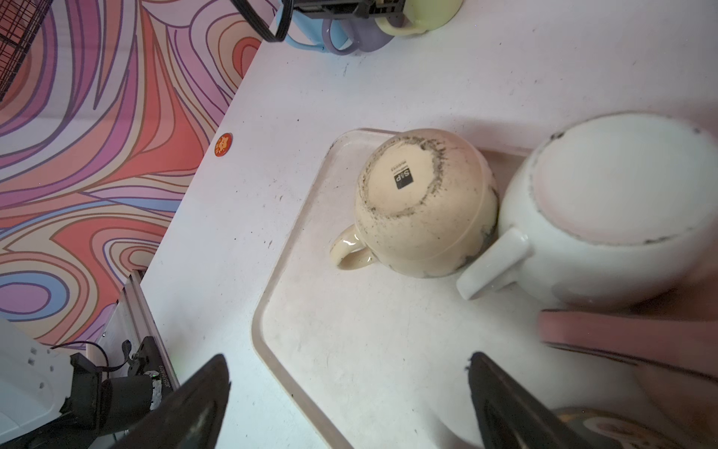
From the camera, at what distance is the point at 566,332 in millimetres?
118

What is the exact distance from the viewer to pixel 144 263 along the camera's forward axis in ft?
1.93

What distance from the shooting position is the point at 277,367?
0.27 m

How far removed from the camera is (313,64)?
41.8 centimetres

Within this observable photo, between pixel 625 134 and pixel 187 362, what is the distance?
0.49m

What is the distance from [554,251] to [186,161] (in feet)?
2.22

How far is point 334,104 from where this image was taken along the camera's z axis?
1.175 feet

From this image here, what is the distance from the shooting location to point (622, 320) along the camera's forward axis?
0.10 m

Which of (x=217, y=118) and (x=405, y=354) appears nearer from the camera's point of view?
(x=405, y=354)

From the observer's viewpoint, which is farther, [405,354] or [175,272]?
[175,272]

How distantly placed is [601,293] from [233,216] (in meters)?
0.43

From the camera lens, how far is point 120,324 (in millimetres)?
522

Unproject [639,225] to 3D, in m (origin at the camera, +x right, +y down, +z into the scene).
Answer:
(0.100, 0.000, 0.084)

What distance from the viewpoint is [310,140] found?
1.195 ft

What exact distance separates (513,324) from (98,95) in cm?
69.1

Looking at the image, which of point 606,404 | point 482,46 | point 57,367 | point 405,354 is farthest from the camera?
point 57,367

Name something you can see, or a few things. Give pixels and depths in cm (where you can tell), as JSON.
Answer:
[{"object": "upright yellow-green mug", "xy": [432, 11]}, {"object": "stained cream mug", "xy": [419, 201], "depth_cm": 14.4}, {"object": "purple mug", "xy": [362, 35], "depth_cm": 32.3}, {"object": "white mug", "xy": [621, 218], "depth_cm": 8.7}]

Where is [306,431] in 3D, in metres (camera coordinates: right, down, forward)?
(-0.036, 0.185, 0.238)
